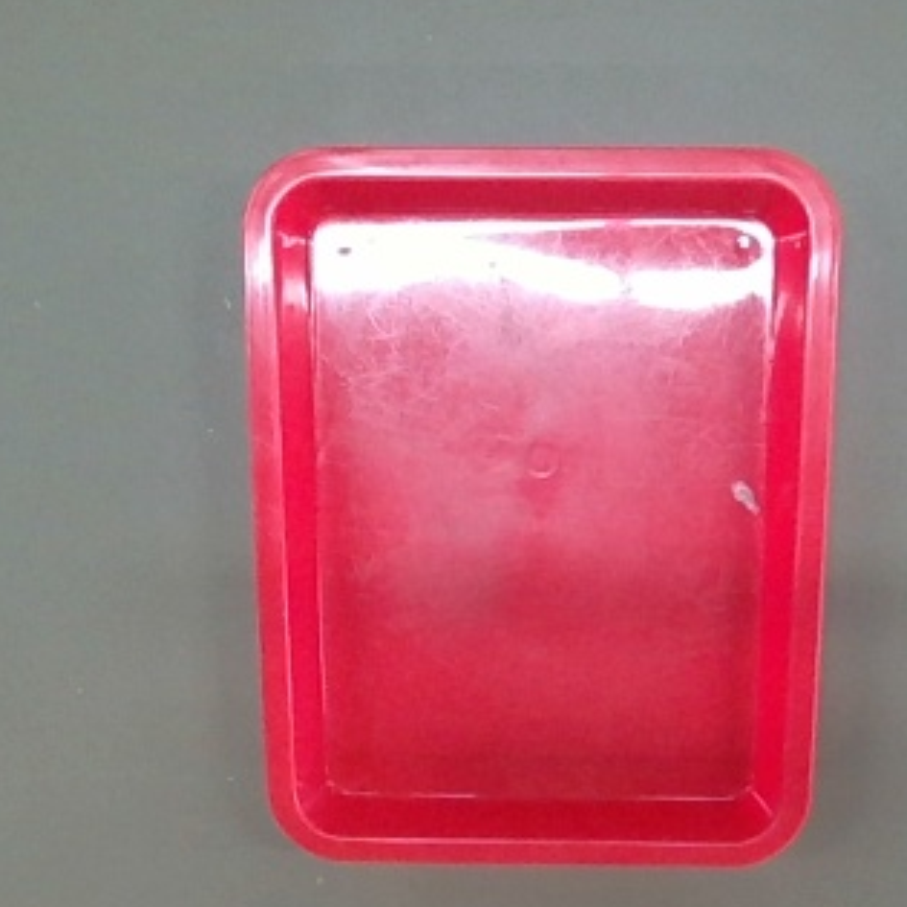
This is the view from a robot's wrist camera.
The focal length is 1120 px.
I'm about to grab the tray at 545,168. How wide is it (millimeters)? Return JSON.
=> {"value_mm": 262}
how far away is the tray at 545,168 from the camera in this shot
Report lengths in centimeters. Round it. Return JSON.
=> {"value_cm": 49}
